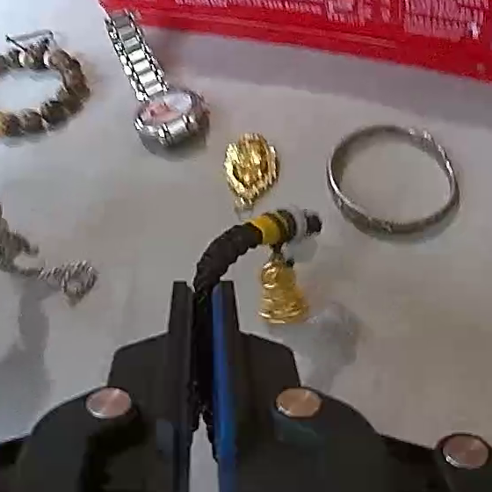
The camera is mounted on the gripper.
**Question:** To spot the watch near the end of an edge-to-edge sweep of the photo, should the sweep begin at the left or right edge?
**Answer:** right

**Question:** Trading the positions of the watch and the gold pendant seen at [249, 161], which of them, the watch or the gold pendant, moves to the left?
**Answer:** the gold pendant

